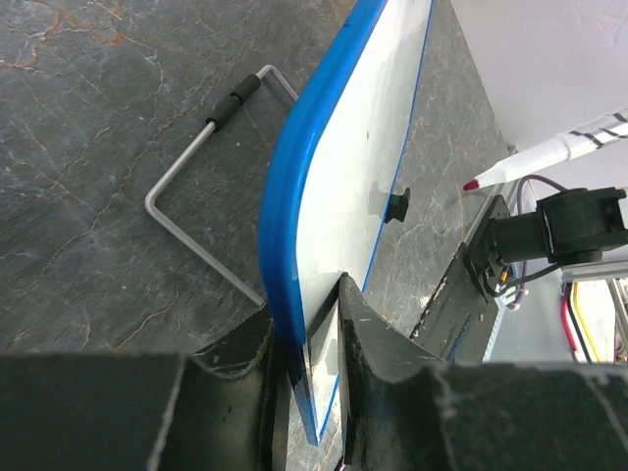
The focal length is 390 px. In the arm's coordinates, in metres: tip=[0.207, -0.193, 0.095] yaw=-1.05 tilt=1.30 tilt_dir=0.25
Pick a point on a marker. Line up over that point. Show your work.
Marker: at (567, 146)
Spot straight below the gripper: (201, 310)
Offset right in the picture ~ 0.034 m
Offset up in the picture ~ 0.038 m
Picture right, in the arm's axes = (cos(yaw), sin(yaw)) = (cos(-1.05), sin(-1.05)) = (0.498, -0.867)
Picture up, in the arm's axes = (-sin(yaw), cos(yaw)) = (0.867, 0.498)
Move = offset right * picture right + offset up * picture up = 0.034 * (0.498, -0.867) + 0.038 * (0.867, 0.498) = (0.050, -0.011) m
New position = tip + move = (0.207, -0.193) + (0.050, -0.011) = (0.257, -0.204) m
Length of the move = sqrt(0.050**2 + (-0.011)**2) = 0.051 m
Lined up already (within 0.02 m)? 0.051 >= 0.02, so no
